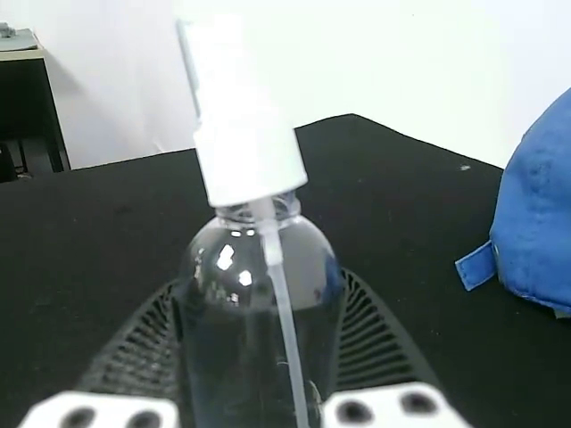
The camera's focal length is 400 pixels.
<question>Range to pixel (355, 176) in cm? Roughly is fine. Digits only.</question>
<answer>34</answer>
<question>Would you say pixel (485, 362) lies more than 10 cm from where the camera is? Yes or no?</question>
<answer>Yes.</answer>
<question>camera to pixel (36, 145) distance pls
(in cm) Roughly is fine. Digits only.</question>
<answer>127</answer>
